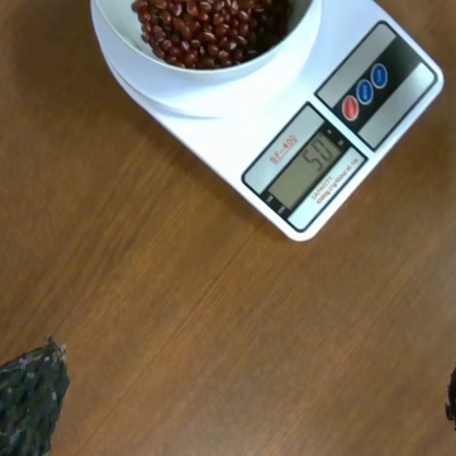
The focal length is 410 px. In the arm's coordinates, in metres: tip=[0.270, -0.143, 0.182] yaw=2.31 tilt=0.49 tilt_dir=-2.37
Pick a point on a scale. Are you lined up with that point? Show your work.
Scale: pixel (347, 139)
Where the gripper would land: (269, 288)
Gap right in the image ≈ 0.052 m
Gap up in the image ≈ 0.100 m
Image right, in the arm's axes = (cos(yaw), sin(yaw)) = (cos(2.31), sin(2.31)) = (-0.674, 0.739)
Image up, in the arm's axes = (-sin(yaw), cos(yaw)) = (-0.739, -0.674)
Move = gap right × image right + gap up × image up = 0.052 × (-0.674, 0.739) + 0.100 × (-0.739, -0.674) = (-0.109, -0.029) m
New position = tip + move = (0.270, -0.143) + (-0.109, -0.029) = (0.161, -0.172) m
Length of the move = √((-0.109)² + (-0.029)²) = 0.113 m
Lined up (within 0.02 m)? 0.113 ≥ 0.02, so no
